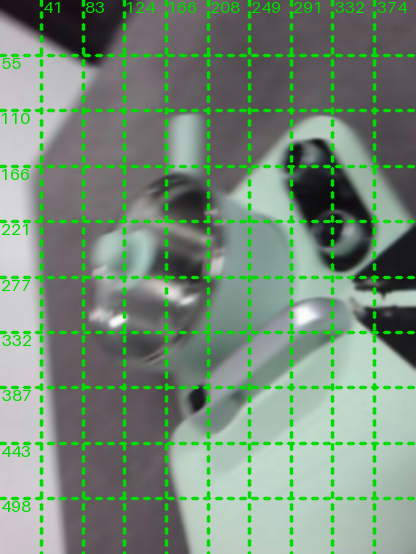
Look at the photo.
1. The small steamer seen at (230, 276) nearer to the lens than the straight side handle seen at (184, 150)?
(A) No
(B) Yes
(B)
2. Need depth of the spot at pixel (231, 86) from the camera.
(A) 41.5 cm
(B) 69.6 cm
(B)
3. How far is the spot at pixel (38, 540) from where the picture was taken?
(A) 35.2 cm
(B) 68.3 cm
(B)
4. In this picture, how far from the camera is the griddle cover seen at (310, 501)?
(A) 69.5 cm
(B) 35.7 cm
(B)
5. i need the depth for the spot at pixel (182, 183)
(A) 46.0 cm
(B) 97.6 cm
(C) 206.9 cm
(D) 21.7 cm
(A)
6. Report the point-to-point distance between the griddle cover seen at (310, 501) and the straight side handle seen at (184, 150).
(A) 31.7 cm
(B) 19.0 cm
(A)
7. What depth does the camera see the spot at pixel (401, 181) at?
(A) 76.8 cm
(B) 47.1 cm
(B)
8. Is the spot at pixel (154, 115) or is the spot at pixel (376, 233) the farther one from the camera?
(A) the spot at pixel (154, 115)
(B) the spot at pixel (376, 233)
(A)
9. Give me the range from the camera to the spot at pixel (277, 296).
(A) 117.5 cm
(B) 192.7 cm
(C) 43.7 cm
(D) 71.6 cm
(C)
